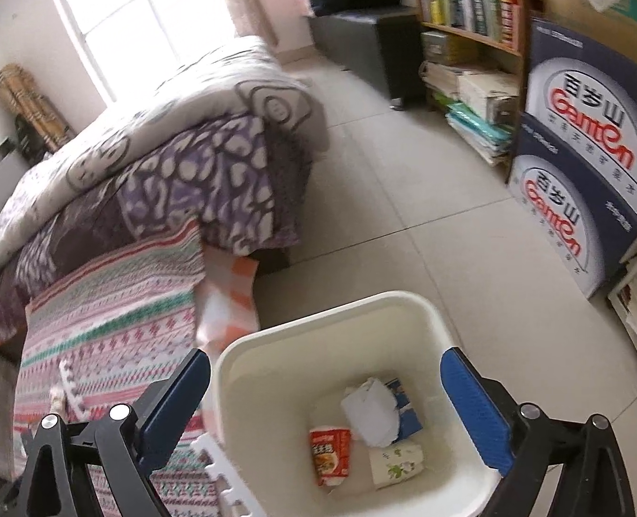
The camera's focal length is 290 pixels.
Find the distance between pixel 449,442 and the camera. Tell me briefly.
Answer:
Maybe 263 mm.
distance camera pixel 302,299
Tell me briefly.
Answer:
The depth is 608 mm.
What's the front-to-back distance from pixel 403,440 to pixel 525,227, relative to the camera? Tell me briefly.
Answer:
Pixel 525,227 is farther by 195 mm.
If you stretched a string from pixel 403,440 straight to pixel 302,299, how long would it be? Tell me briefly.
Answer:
351 mm
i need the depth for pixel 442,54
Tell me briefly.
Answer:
Somewhere near 673 mm.
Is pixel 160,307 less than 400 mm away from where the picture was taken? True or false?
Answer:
true
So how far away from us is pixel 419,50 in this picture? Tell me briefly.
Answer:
About 757 mm from the camera.
